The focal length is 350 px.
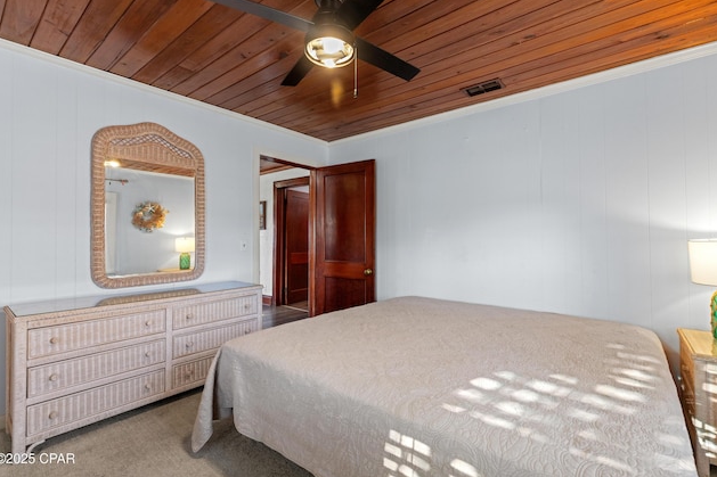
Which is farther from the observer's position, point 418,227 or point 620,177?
point 418,227

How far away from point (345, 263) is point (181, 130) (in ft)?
6.87

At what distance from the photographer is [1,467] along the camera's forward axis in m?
1.87

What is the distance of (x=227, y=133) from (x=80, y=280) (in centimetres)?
175

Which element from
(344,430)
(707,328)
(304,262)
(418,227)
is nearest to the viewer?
(344,430)

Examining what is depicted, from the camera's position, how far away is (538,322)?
234cm

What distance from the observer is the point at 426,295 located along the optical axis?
11.4 ft

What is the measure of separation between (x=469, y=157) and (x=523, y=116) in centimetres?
55

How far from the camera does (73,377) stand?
6.96ft

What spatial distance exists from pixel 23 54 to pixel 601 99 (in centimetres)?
397

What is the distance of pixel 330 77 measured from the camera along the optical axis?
102 inches

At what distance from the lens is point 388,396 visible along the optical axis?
4.12 feet

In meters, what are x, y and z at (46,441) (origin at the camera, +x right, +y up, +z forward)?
(-1.88, -1.22, 2.10)

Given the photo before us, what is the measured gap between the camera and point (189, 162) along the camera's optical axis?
122 inches

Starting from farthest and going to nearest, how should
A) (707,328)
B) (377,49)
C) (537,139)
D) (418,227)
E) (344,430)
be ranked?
(418,227)
(537,139)
(707,328)
(377,49)
(344,430)

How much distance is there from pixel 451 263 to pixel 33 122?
132 inches

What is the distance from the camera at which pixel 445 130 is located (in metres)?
3.37

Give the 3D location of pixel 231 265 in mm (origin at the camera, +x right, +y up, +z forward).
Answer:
(-1238, -268, 3406)

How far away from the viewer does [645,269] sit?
7.84ft

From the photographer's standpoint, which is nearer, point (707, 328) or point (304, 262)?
point (707, 328)

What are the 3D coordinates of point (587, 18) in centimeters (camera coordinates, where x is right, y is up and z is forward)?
(125, 120, 189)

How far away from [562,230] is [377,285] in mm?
1876
